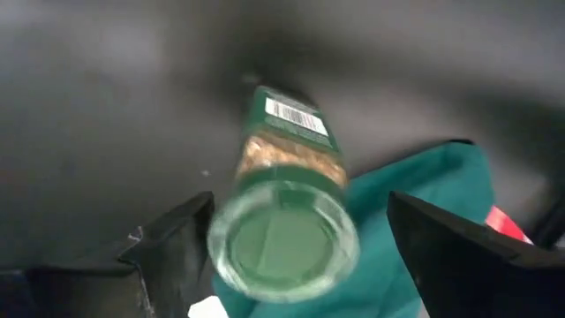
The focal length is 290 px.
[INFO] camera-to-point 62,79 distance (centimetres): 17
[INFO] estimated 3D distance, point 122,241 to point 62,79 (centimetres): 16
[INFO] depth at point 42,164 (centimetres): 20
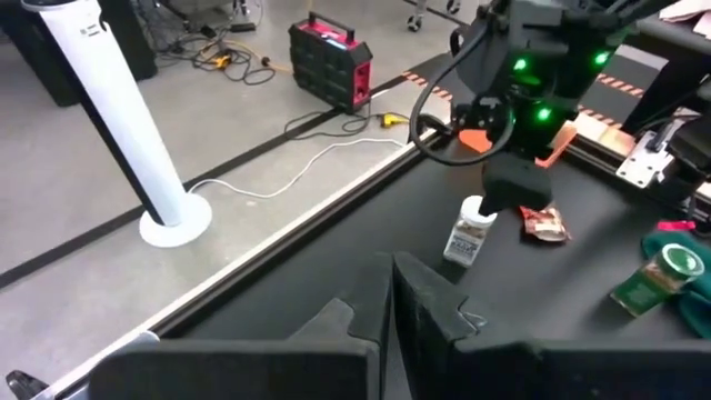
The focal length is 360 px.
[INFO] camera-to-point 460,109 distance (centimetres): 36
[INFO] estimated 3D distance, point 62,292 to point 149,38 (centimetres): 197
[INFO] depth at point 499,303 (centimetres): 50
